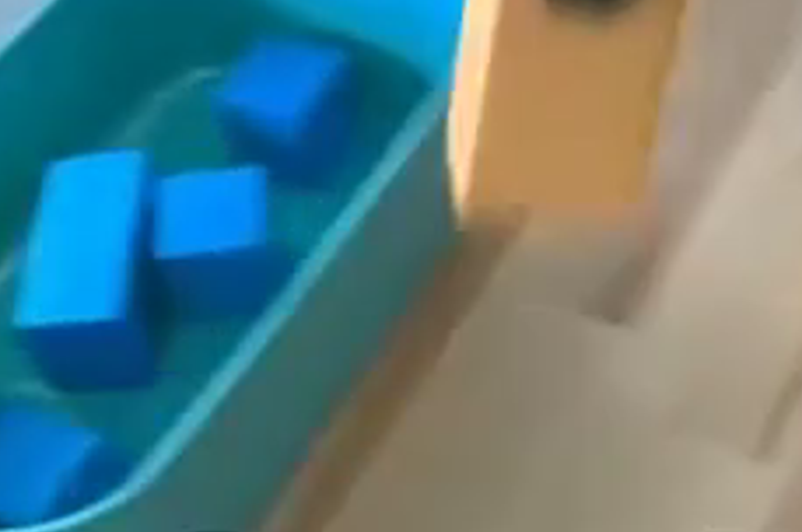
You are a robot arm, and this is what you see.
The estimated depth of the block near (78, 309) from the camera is 0.288 m.
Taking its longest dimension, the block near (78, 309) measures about 0.065 m.
